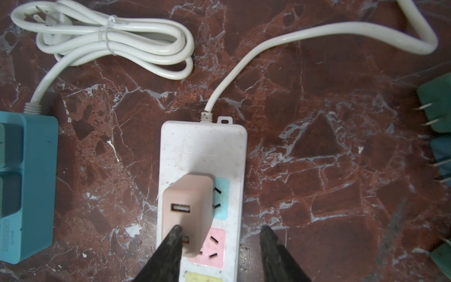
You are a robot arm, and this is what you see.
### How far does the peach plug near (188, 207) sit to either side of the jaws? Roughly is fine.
Left 2cm

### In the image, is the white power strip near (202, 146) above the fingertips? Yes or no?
Yes

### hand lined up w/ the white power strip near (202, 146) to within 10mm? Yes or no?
No

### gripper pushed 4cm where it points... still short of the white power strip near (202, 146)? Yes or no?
Yes

